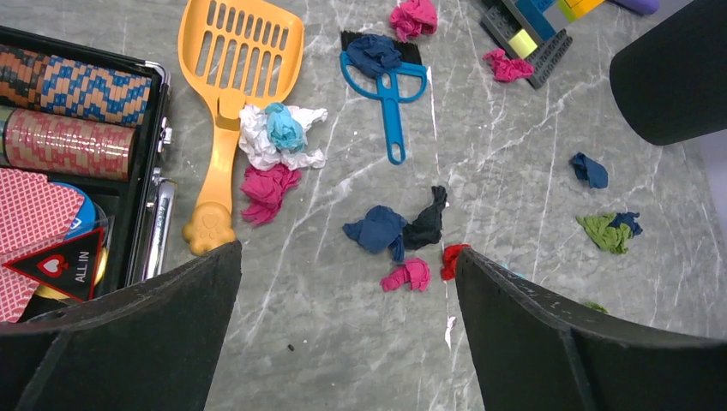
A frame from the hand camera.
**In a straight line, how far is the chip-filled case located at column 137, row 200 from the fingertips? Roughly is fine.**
roughly 7 inches

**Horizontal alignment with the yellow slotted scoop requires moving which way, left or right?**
Easy: left.

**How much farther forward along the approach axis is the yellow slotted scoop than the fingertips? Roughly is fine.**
About 10 inches.

